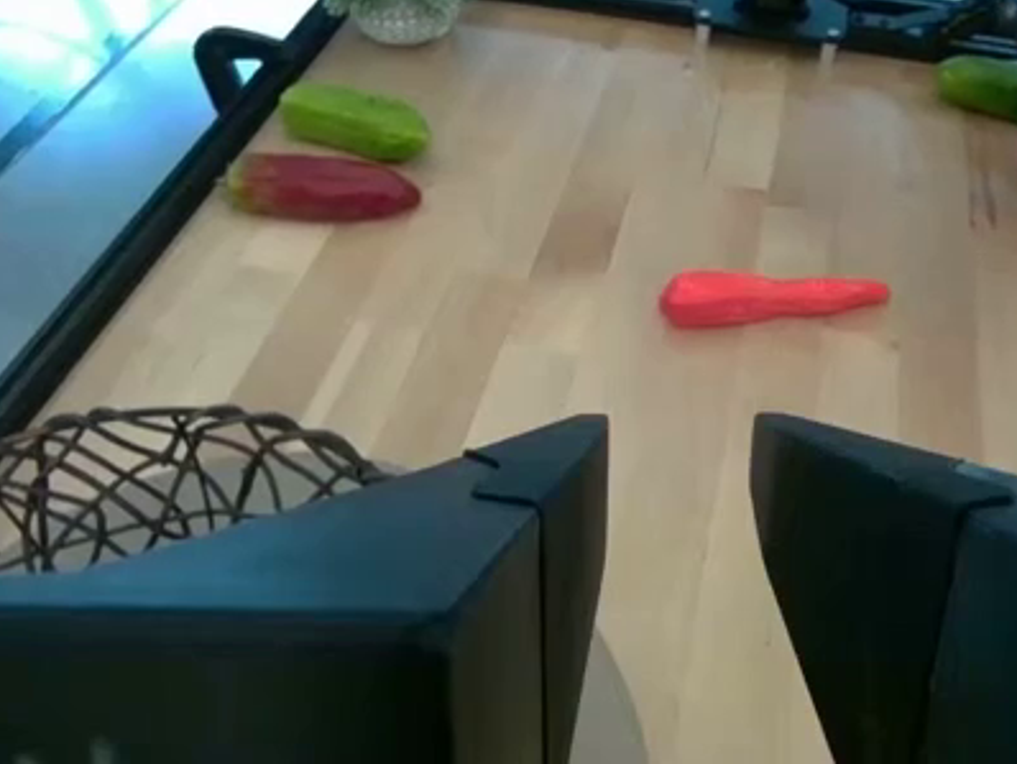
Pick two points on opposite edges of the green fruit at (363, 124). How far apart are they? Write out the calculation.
Real size ≈ 11.5 cm
Opposite edges: (279, 103), (428, 140)
Size in pixels = sqrt((428 - 279)^2 + (140 - 103)^2) = 154 px
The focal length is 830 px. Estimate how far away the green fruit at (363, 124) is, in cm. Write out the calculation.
Distance from the camera = focal length * real size / size in pixels = 830 * 11.5 / 154 = 62.0 cm
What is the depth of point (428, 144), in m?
0.601
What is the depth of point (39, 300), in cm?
165.6
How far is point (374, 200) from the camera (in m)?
0.569
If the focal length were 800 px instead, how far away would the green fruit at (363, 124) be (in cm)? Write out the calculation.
Distance from the camera = focal length * real size / size in pixels = 800 * 11.5 / 154 = 59.7 cm
